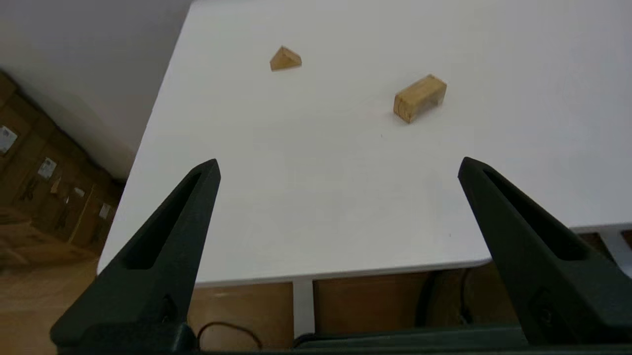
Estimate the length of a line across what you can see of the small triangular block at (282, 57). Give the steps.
Real size ~ 4.3 cm
Opposite edges: (270, 60), (298, 54)
Apparent size = sqrt((298 - 270)**2 + (60 - 54)**2) = 29 px
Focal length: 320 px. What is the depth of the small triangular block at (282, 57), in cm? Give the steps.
Distance from the camera = focal length * real size / apparent size = 320 * 4.3 / 29 = 47.4 cm
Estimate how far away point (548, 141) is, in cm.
36.7
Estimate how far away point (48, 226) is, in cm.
96.0
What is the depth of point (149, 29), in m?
0.705
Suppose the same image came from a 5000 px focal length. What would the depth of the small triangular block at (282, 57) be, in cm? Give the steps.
Distance from the camera = focal length * real size / apparent size = 5000 * 4.3 / 29 = 741.4 cm
